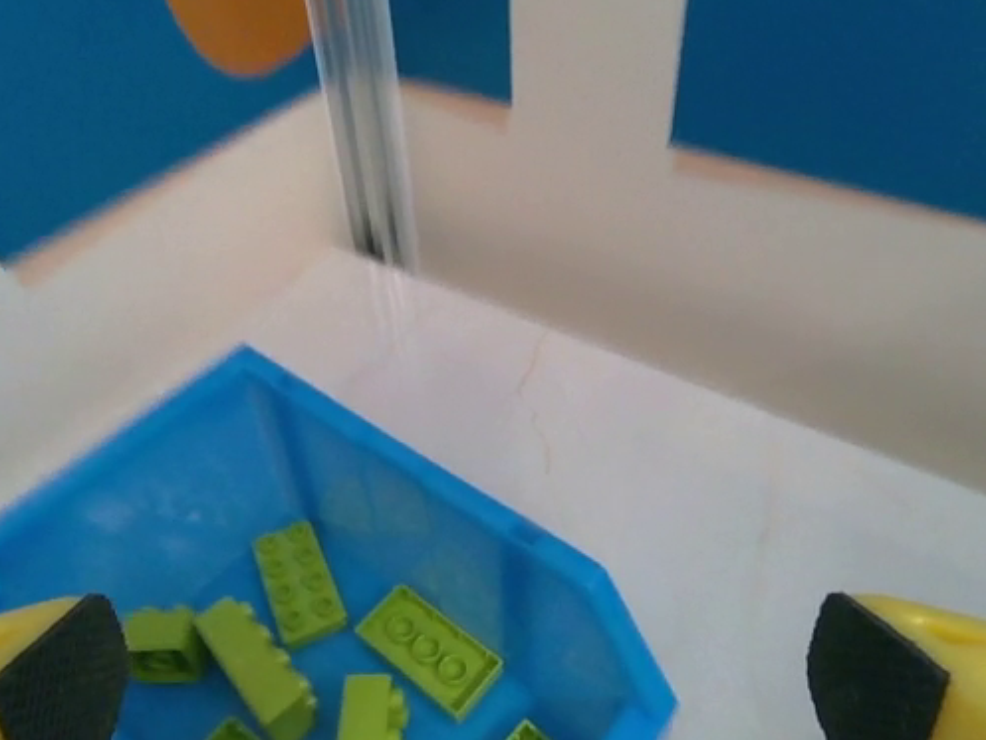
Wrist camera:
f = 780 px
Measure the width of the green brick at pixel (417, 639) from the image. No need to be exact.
The green brick at pixel (417, 639): about 0.03 m.

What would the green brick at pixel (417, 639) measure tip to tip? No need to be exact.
Looks like 0.07 m.

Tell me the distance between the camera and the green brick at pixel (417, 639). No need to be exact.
Roughly 0.36 m from the viewpoint.

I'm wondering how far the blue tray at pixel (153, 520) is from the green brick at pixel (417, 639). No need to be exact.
Straight line: 0.13 m.

